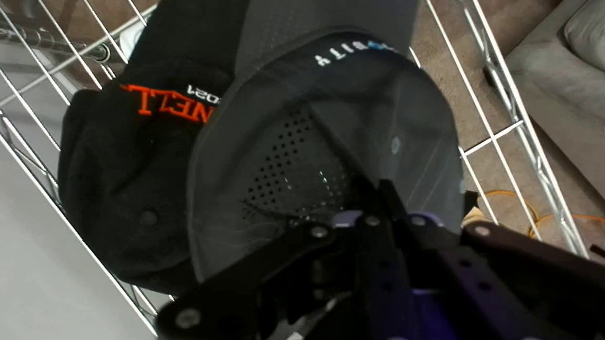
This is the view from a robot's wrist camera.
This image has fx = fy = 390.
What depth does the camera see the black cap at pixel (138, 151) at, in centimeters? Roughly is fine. 30 centimeters
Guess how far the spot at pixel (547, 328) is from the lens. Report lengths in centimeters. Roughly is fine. 7 centimeters
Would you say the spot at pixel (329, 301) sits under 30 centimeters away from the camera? yep
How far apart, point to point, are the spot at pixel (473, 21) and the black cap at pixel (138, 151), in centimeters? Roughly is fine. 30 centimeters
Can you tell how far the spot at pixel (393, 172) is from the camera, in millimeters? 173 millimeters
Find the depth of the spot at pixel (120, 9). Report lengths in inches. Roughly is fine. 47 inches
